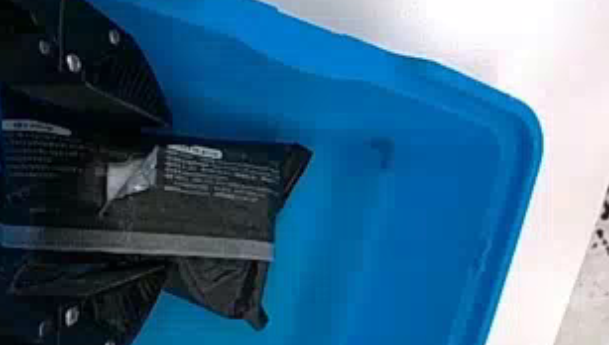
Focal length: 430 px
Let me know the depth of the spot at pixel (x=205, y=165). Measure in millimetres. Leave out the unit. 178
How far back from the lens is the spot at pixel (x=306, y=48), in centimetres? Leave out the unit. 14.5
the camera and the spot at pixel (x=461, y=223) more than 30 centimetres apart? Nope
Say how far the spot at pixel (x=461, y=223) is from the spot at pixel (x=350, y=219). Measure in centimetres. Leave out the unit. 6.3
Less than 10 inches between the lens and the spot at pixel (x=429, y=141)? Yep
